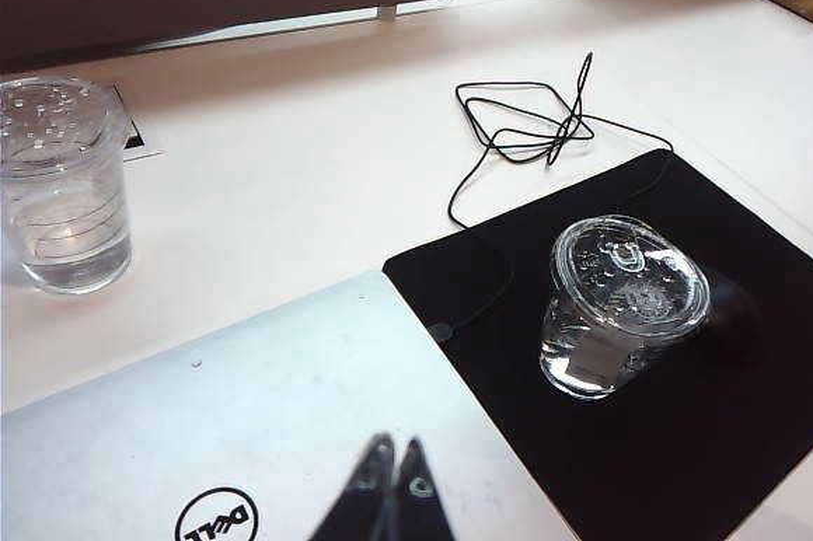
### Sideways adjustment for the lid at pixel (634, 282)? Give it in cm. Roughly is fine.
Right 11 centimetres.

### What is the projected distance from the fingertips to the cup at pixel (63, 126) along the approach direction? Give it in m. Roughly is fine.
0.28 metres.

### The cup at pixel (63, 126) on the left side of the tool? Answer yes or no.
Yes.

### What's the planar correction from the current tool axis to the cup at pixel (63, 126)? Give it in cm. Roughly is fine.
Left 23 centimetres, down 6 centimetres.

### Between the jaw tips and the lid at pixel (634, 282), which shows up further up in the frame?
The lid at pixel (634, 282).

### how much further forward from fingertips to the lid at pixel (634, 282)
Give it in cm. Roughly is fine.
25 centimetres.

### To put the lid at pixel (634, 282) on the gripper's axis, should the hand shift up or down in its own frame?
Down.

